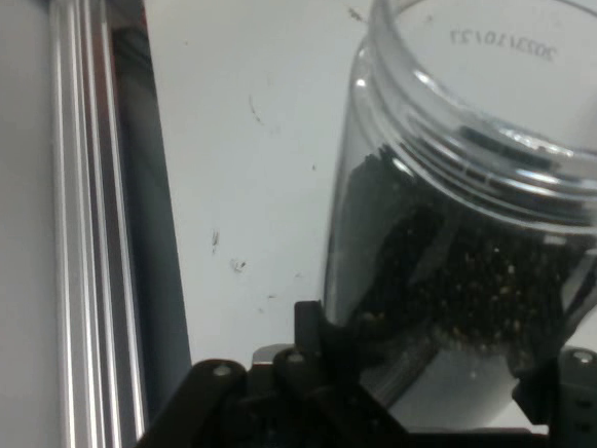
Tell me how far into the scene the spot at pixel column 216, row 81 sits, measured from the camera. (Unit: m)
0.573
What's the camera's distance to the spot at pixel column 232, row 332 in m?
0.464
What's the camera's distance to the spot at pixel column 280, row 113 in m?
0.516
Tell me how far into the scene the spot at pixel column 125, row 401 sits, measured from the camera. (Unit: m)
0.570
What is the depth value of the spot at pixel column 273, row 288 in m?
0.457
Give the depth of the spot at pixel column 72, row 74 relative to the camera. (Unit: m)
0.768
Measure how far the spot at pixel column 216, row 81 and the spot at pixel column 125, row 401 are from each other. (Unit: m)
0.303
Depth to the spot at pixel column 27, row 373, please. (Unit: m)
0.578
